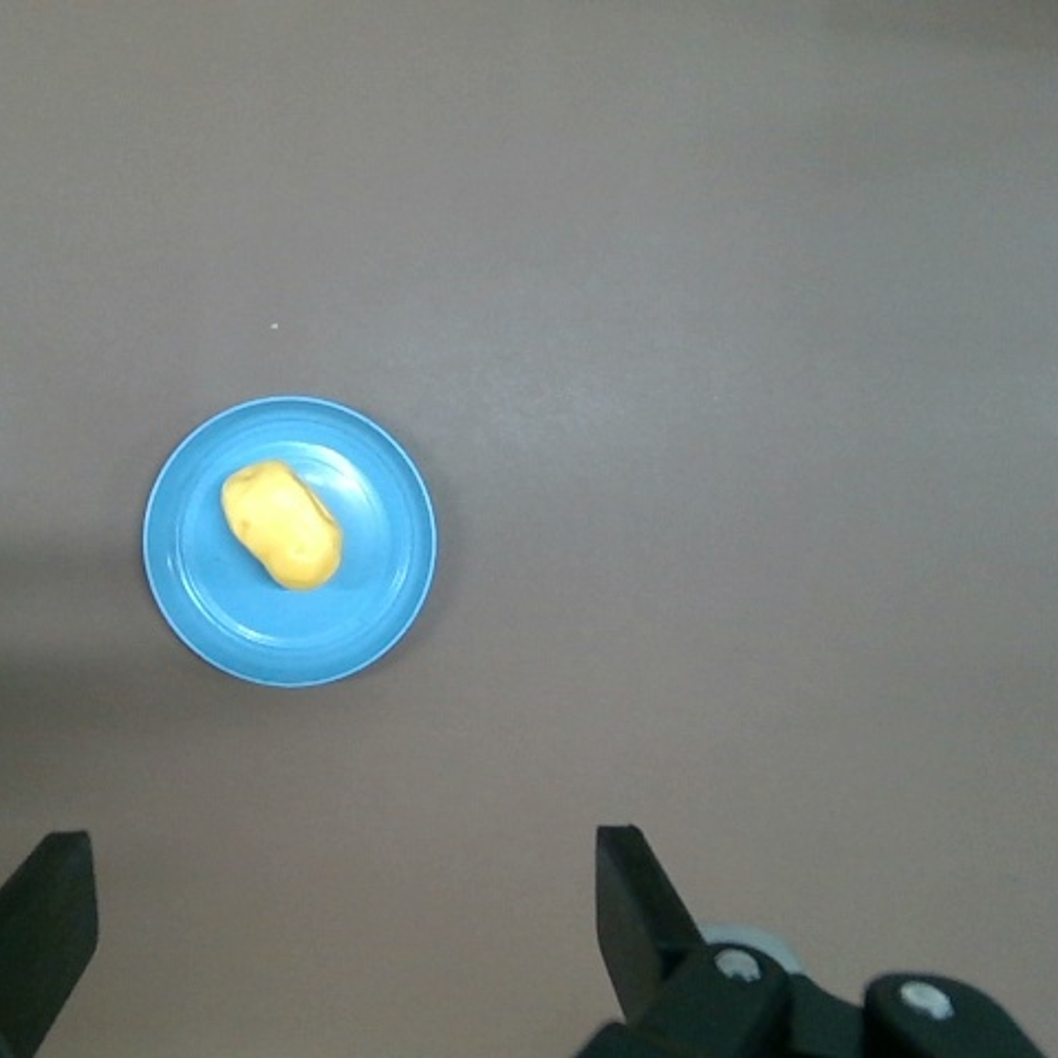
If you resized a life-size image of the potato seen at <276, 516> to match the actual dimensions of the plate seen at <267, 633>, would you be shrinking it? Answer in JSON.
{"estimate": "no"}
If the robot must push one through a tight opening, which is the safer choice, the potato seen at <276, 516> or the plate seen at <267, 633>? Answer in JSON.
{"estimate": "the potato"}
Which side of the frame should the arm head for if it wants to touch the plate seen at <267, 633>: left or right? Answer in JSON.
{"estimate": "left"}
